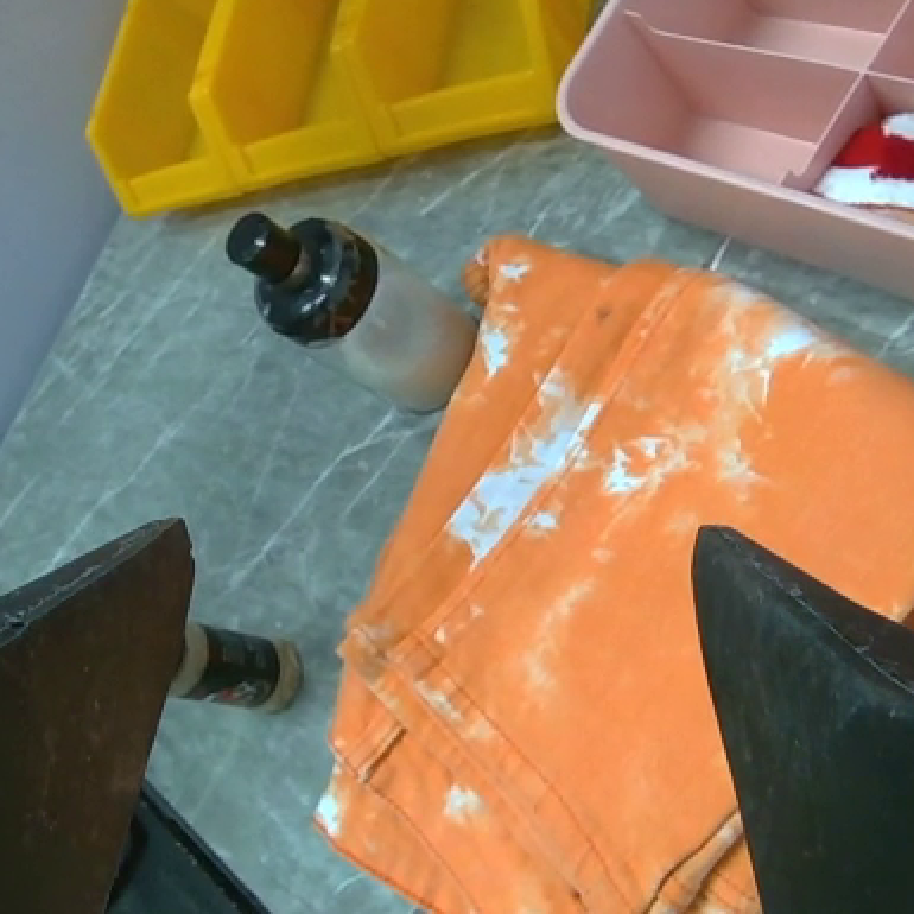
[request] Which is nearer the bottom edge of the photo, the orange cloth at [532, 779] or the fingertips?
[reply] the orange cloth at [532, 779]
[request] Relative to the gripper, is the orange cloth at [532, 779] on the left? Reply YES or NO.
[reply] NO
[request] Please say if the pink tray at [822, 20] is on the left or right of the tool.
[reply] right
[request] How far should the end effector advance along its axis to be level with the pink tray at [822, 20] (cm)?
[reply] 34.7 cm
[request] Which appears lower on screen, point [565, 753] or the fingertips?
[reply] point [565, 753]
